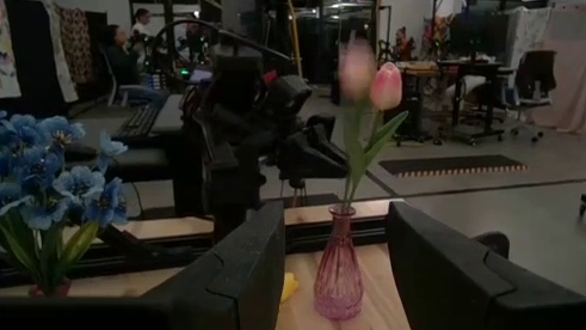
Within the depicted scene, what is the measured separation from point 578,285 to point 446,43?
11.504ft

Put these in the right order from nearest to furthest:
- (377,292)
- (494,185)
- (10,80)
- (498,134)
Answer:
1. (377,292)
2. (494,185)
3. (10,80)
4. (498,134)

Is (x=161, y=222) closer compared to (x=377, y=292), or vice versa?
(x=377, y=292)

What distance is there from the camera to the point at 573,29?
15.035ft

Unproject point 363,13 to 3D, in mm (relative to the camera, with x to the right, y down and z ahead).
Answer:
(1028, -2202, 5553)

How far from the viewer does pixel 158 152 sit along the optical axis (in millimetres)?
1007

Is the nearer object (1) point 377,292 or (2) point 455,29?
(1) point 377,292

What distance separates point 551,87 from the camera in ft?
14.518

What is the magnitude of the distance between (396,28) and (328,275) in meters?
5.632

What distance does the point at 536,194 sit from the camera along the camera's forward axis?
9.872 feet

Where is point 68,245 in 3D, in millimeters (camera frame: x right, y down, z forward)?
(-194, 69, 341)

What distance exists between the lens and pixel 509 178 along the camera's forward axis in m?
3.353

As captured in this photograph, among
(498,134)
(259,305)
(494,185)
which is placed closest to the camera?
(259,305)

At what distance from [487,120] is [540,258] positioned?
108.32 inches

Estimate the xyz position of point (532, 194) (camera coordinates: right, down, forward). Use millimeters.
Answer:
(1896, 231, 3010)

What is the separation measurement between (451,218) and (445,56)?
2.801 metres

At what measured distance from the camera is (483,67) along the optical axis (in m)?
4.382

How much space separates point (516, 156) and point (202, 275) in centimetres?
452.5

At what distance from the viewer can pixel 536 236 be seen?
7.880ft

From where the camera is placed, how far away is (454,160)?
12.571ft

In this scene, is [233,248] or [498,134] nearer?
[233,248]

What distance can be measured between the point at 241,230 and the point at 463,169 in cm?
386.7

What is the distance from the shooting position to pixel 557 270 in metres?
2.041
